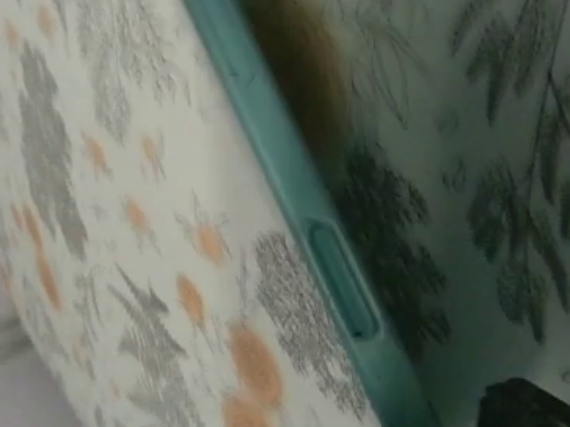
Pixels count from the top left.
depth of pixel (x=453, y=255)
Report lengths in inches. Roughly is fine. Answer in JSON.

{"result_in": 5}

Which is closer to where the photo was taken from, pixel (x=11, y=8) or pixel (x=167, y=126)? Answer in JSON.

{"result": "pixel (x=167, y=126)"}

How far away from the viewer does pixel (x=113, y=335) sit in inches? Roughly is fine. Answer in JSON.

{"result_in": 14}

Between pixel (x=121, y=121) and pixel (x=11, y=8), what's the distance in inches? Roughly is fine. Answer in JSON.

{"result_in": 4}

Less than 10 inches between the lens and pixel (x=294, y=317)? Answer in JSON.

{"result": true}

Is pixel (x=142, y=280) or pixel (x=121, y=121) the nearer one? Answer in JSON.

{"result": "pixel (x=121, y=121)"}

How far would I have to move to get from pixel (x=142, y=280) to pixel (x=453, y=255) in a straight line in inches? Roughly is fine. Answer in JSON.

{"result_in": 7}

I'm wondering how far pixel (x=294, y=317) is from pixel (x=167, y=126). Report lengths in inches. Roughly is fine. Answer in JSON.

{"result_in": 3}

